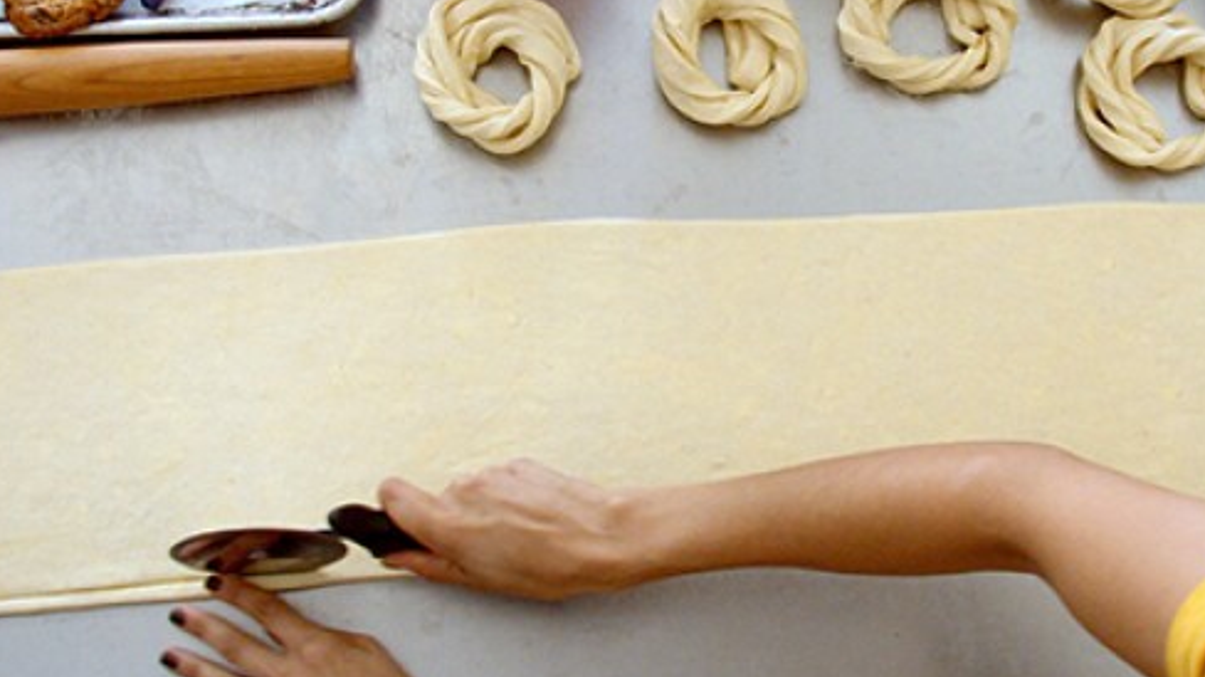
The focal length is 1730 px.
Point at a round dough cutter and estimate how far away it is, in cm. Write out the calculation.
Location: (292, 544)
Edge pixels: (174, 557), (406, 532)
Apparent span = √((406 - 174)² + (557 - 532)²) = 233 px
True span ≈ 12.2 cm
Distance = focal length × true span / apparent span = 1730 × 12.2 / 233 = 90.6 cm
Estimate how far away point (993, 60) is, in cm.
102.5
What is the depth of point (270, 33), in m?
1.009
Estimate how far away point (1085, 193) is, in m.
1.024
